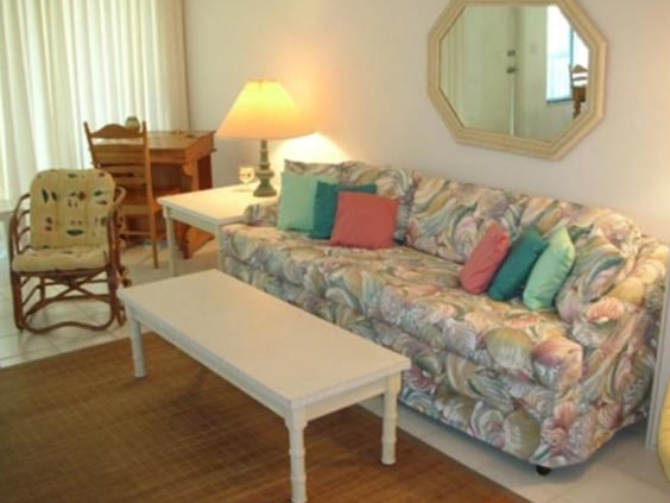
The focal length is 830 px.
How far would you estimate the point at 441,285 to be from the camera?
12.0ft

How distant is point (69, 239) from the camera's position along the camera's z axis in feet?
15.6

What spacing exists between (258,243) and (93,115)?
8.38ft

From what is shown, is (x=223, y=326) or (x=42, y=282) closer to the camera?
(x=223, y=326)

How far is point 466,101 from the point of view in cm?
424

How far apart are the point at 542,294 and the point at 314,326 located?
93 centimetres

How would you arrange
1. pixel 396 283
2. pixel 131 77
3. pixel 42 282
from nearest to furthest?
pixel 396 283
pixel 42 282
pixel 131 77

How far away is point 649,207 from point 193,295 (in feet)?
6.71

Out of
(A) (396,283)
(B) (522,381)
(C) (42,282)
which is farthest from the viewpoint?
(C) (42,282)

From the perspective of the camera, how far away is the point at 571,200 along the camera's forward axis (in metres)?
3.83

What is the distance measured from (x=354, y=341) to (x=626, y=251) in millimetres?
1160

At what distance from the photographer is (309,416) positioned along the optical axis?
2.82 meters

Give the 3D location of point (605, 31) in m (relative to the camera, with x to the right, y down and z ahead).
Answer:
(1.16, -0.95, 3.55)

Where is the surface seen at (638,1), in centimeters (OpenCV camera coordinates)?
(125, -103, 340)

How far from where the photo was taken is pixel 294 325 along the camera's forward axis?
3384 mm

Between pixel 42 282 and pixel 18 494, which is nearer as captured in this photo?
pixel 18 494

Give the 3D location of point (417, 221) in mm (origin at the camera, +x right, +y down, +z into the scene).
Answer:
(421, -151, 4215)

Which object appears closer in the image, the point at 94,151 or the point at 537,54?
the point at 537,54

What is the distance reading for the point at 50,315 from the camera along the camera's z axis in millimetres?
4779

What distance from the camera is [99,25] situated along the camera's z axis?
245 inches

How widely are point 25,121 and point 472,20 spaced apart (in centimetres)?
345

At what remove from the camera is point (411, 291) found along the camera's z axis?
352 centimetres

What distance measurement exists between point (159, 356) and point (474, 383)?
1.76 meters
